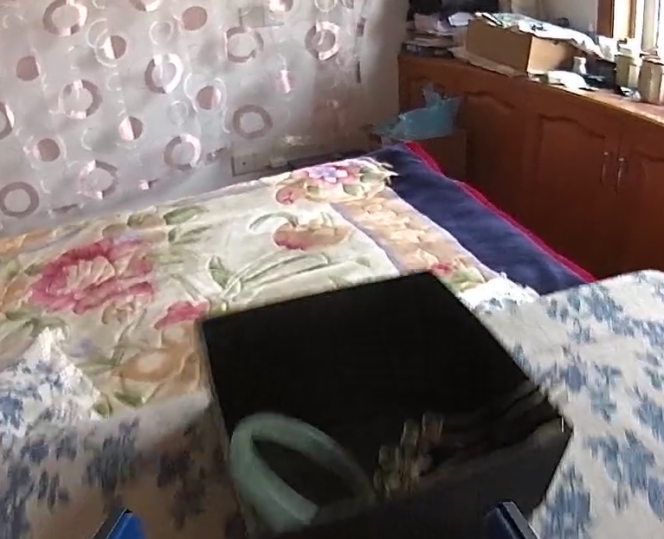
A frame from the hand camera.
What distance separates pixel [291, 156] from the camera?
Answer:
214.4 centimeters
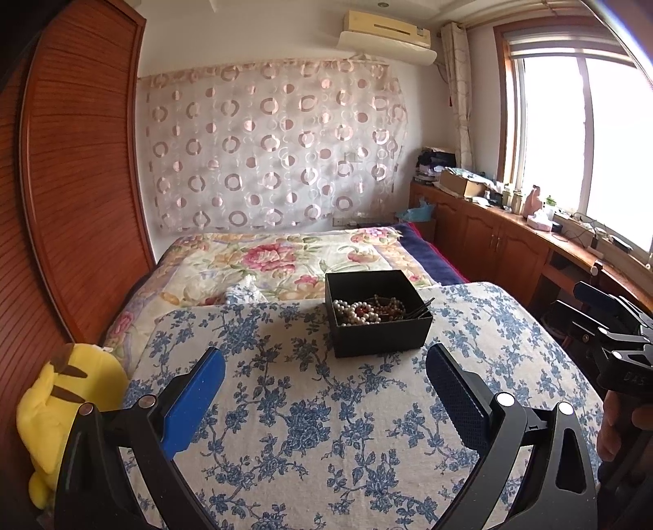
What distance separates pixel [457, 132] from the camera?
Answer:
172.0 centimeters
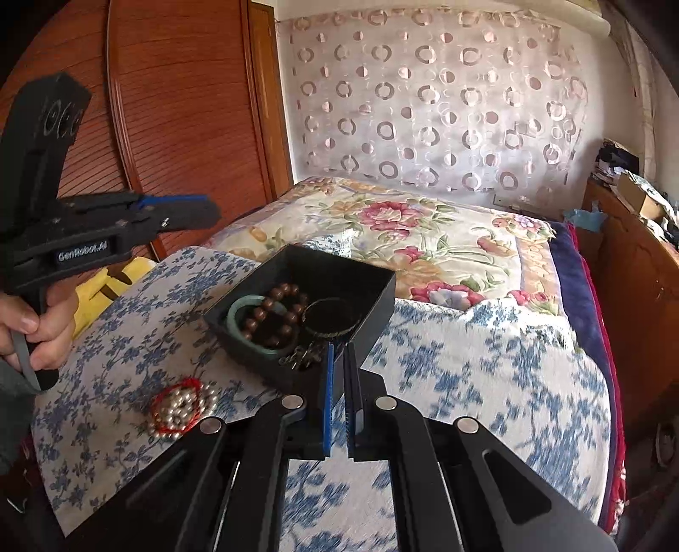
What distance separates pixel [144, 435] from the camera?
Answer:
16.8 centimeters
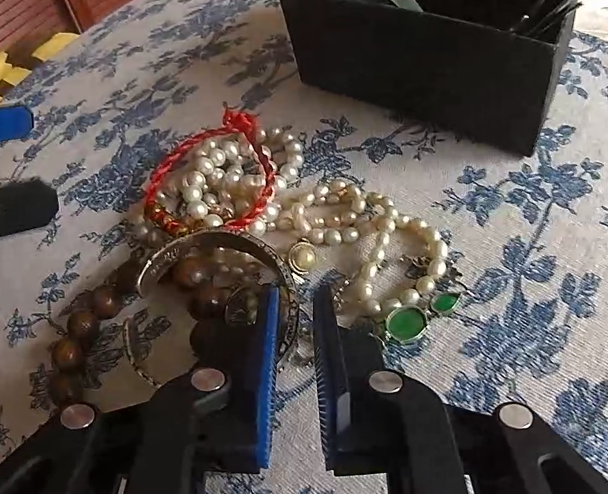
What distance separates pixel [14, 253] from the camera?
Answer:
18.5 centimeters
